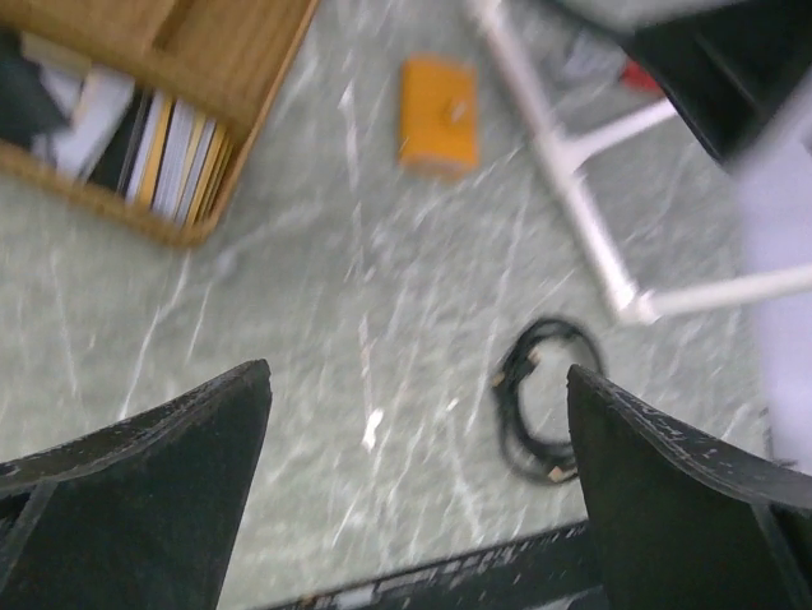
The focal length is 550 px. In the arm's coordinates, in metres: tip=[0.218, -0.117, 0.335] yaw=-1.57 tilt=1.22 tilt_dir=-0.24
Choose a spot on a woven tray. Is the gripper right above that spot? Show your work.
Woven tray: at (205, 50)
Where the gripper would land: (208, 424)
Gap right in the picture ≈ -0.039 m
Gap up in the picture ≈ 0.294 m
Picture right, in the arm's axes = (cos(yaw), sin(yaw)) = (cos(-1.57), sin(-1.57)) = (0.001, -1.000)
Picture up, in the arm's axes = (-sin(yaw), cos(yaw)) = (1.000, 0.001)
Move = gap right × picture right + gap up × picture up = -0.039 × (0.001, -1.000) + 0.294 × (1.000, 0.001) = (0.294, 0.039) m
New position = tip + move = (0.218, -0.117) + (0.294, 0.039) = (0.512, -0.078) m
Length of the move = √(0.294² + 0.039²) = 0.297 m
Lined up (within 0.02 m)? 0.297 ≥ 0.02, so no
